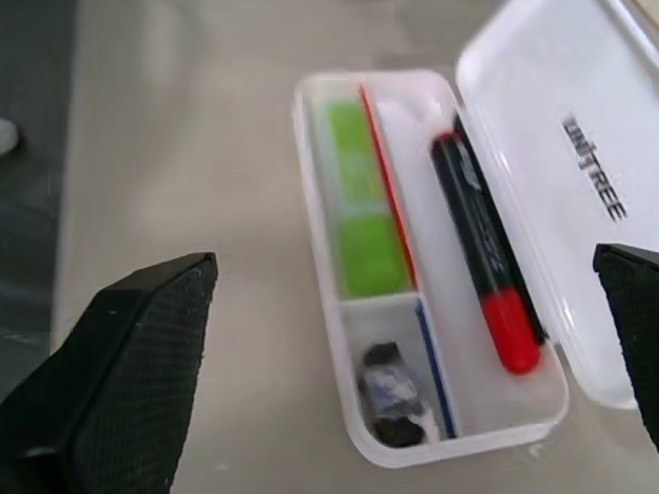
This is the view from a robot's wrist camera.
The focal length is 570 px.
1. How far into the scene is the open case, counting from the camera? Roughly is fine.
It's roughly 23 cm from the lens.
2. Test: the red marker width greater than 3 cm?
No.
